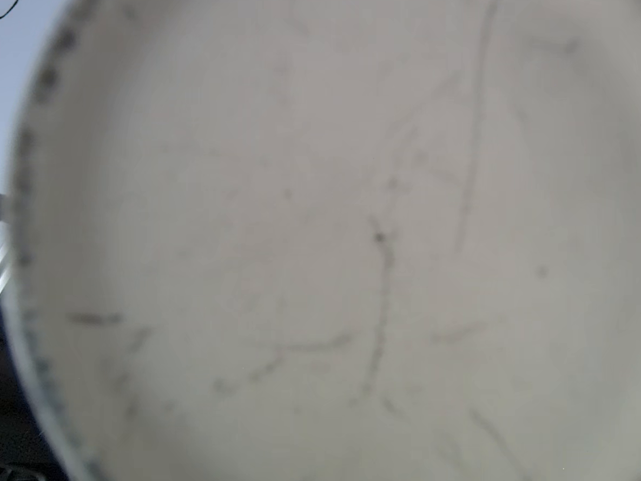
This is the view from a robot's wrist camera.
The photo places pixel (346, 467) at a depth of 2.4 inches.
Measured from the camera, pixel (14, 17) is 22.5 inches away.
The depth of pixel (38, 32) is 22.9 inches.
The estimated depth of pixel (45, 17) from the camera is 23.0 inches.
